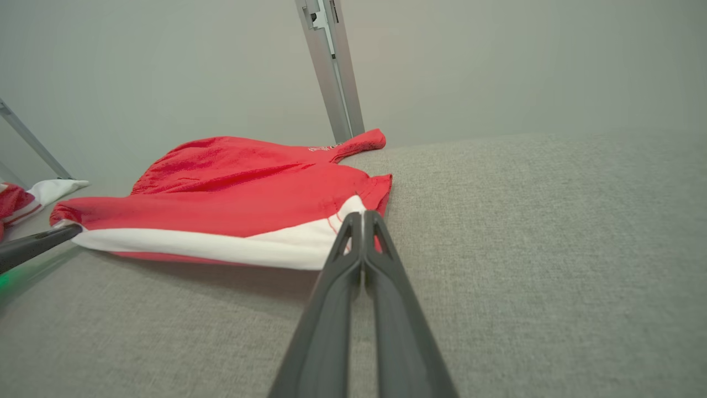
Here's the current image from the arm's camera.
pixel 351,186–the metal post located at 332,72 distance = 15 in
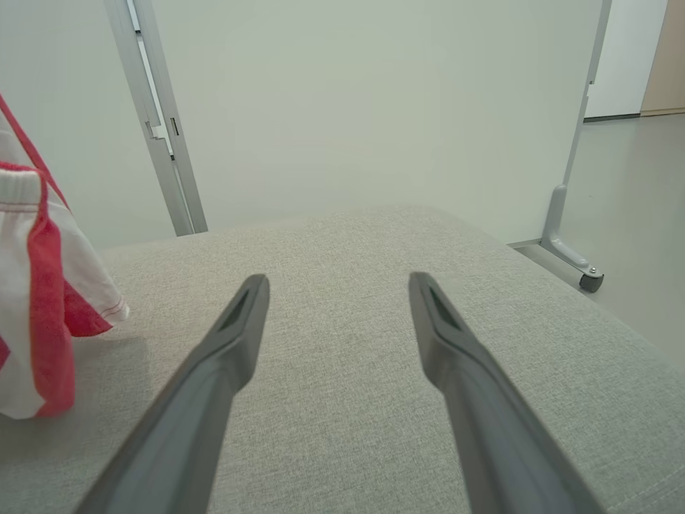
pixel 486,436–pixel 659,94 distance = 177 in
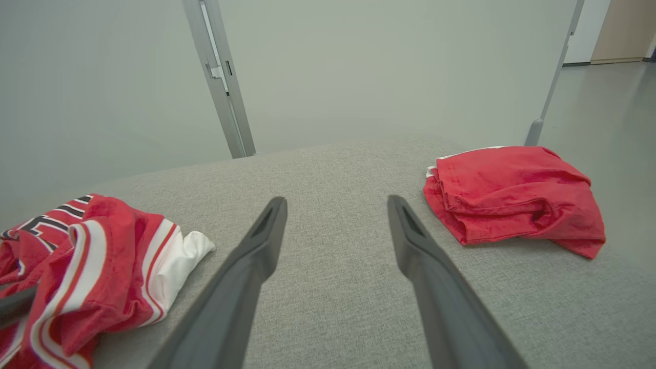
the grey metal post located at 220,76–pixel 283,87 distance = 6 in
